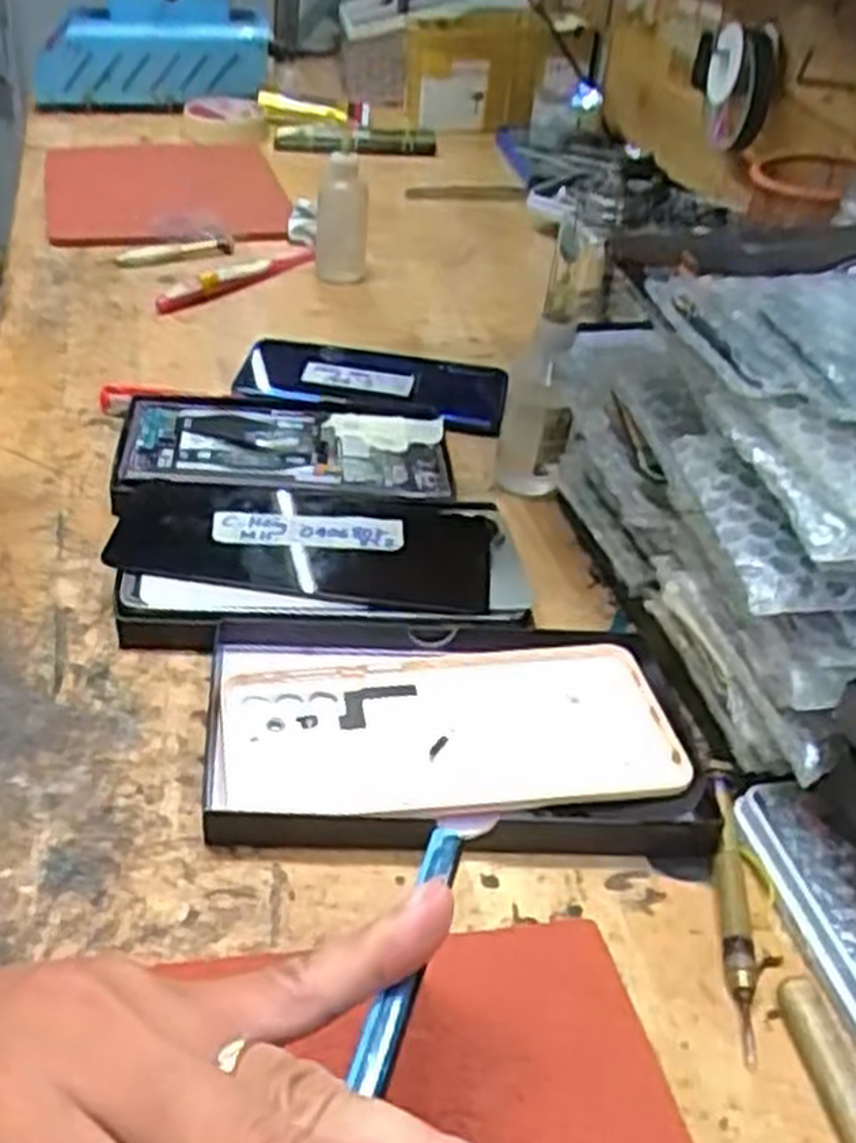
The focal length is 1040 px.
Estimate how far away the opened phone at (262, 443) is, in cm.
53.2
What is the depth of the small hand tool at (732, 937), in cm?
33.2
